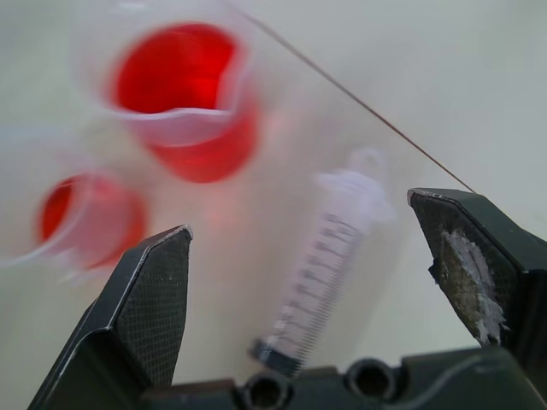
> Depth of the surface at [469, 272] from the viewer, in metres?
Roughly 0.072 metres.
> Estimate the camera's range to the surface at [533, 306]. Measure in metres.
Roughly 0.059 metres.
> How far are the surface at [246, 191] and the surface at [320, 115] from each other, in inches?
Roughly 3.3 inches.
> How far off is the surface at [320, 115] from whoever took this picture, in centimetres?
Roughly 26.0 centimetres.
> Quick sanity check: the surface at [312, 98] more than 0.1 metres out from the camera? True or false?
True.
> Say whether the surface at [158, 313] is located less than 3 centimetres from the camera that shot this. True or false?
False.
